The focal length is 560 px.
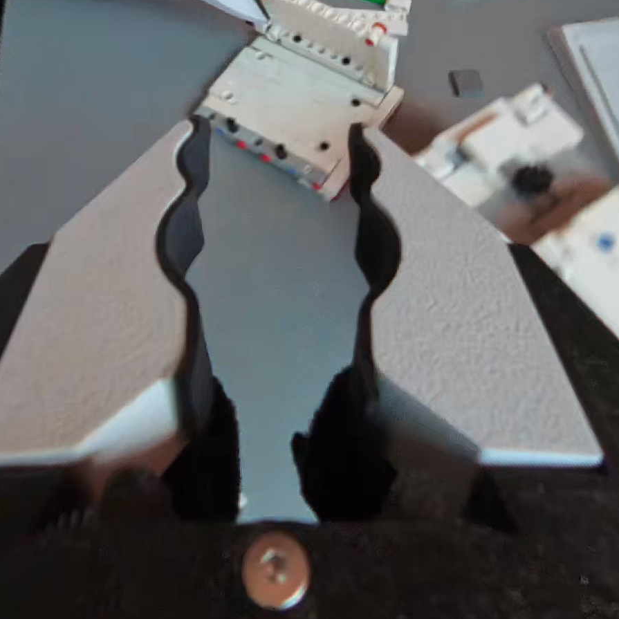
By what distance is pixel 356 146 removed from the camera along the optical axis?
0.120m

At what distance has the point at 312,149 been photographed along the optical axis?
0.281 m

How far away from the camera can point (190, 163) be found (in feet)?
0.371

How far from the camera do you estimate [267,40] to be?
29.9cm

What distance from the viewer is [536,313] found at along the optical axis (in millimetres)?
84

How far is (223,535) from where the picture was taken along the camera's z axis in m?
0.058

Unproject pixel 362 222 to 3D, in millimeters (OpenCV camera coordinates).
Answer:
(10, -18, 105)

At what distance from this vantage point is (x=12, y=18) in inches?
12.03

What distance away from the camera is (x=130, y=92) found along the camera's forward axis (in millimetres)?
300

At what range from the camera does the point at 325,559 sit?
5.7 cm

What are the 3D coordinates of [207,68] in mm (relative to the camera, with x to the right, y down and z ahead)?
(-61, -145, 304)

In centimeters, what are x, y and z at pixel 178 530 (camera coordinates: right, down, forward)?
(-1.3, 1.9, 5.8)
